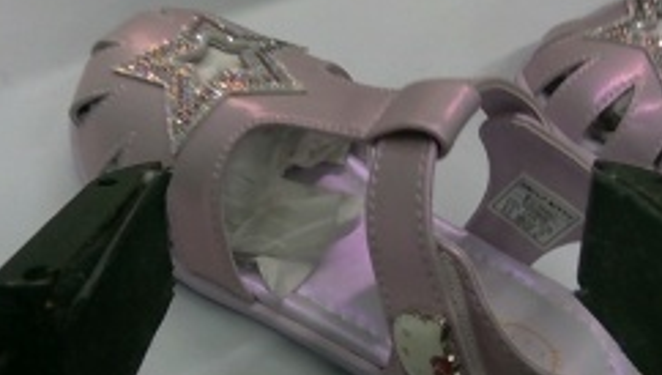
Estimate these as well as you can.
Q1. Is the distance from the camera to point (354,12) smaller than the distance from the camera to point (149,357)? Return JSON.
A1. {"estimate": false}

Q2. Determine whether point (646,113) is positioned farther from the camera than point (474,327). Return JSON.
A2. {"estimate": true}

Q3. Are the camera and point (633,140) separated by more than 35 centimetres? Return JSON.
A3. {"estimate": false}

